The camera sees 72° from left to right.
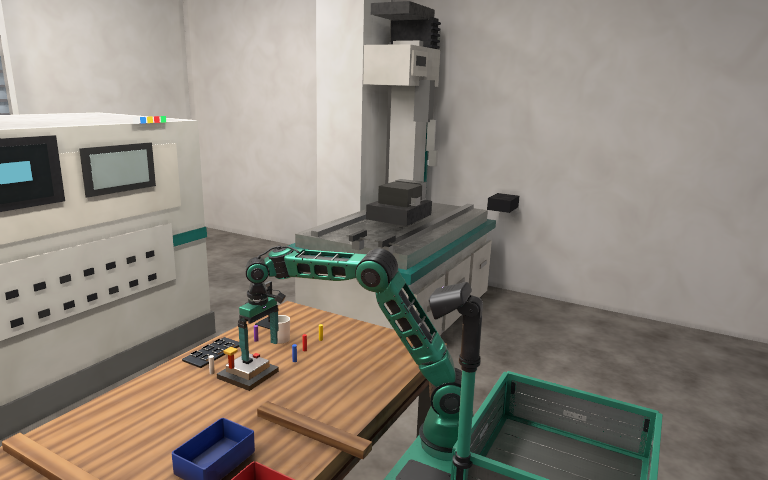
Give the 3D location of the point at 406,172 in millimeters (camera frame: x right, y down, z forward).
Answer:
(211, -633, 4963)

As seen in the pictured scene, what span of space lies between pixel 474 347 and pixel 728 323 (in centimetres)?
409.1

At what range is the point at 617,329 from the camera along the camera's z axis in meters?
4.410

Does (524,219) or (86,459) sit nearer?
(86,459)

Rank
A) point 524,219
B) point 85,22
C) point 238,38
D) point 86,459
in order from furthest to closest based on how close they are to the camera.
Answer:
point 238,38, point 85,22, point 524,219, point 86,459

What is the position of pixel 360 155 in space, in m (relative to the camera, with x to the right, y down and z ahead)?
(-0.216, -0.778, 4.874)

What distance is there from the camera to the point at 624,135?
14.440 feet

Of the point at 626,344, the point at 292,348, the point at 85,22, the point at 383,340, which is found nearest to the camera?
the point at 292,348

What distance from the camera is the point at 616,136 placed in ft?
14.542

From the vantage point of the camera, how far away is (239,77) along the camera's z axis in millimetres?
6254

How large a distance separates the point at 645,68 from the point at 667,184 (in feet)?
3.115

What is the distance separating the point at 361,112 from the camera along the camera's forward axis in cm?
476.6

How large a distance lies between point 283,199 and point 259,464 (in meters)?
5.169

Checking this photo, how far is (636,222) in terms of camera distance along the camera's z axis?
450.9cm

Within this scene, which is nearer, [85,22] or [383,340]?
[383,340]

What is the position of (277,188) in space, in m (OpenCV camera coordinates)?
(-1.280, -0.619, 6.360)

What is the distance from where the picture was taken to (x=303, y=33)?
568.8 centimetres

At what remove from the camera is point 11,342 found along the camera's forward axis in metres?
2.826

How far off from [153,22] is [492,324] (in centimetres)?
510.3

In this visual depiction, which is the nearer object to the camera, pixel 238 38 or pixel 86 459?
pixel 86 459

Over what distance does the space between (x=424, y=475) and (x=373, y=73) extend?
362.9 cm

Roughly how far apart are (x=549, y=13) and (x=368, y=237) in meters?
2.502

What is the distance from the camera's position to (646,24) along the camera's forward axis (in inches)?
163.26
